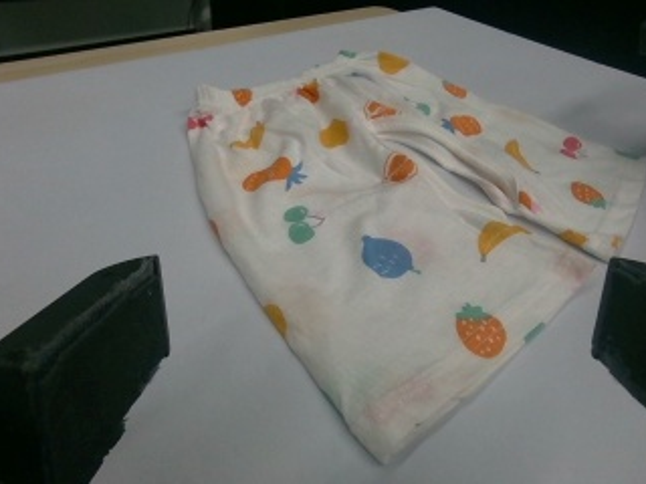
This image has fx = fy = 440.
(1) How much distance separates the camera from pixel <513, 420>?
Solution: About 17.0 cm.
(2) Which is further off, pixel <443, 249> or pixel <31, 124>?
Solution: Pixel <31, 124> is the more distant one.
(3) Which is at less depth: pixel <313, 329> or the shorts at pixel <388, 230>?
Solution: It's pixel <313, 329>.
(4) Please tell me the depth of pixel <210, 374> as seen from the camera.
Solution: Depth: 17.4 cm.
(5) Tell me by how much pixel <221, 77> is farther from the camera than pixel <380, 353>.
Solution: It's 19.9 cm farther away.
